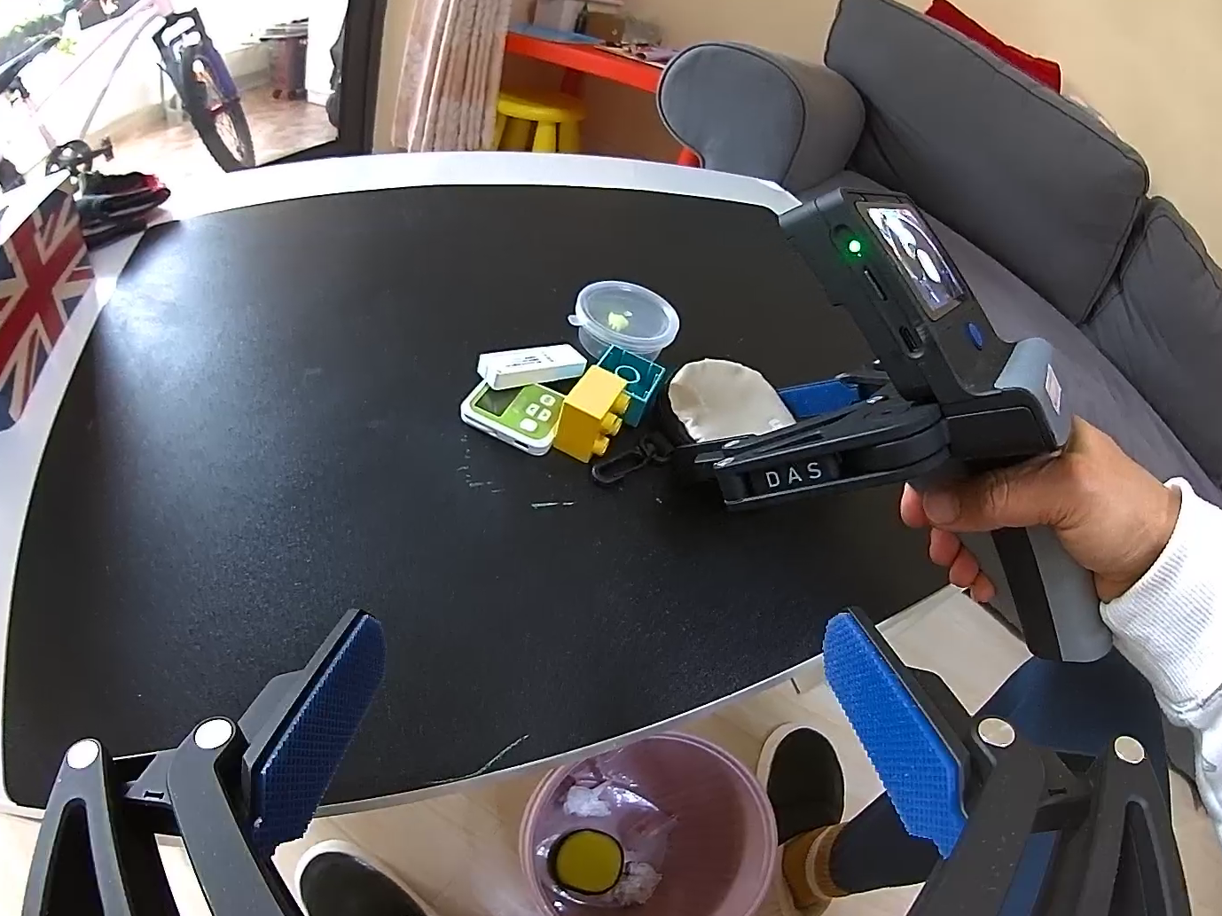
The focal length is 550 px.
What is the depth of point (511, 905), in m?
0.440
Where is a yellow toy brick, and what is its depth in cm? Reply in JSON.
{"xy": [596, 405], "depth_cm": 23.8}
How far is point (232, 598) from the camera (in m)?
0.173
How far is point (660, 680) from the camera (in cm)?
19.8
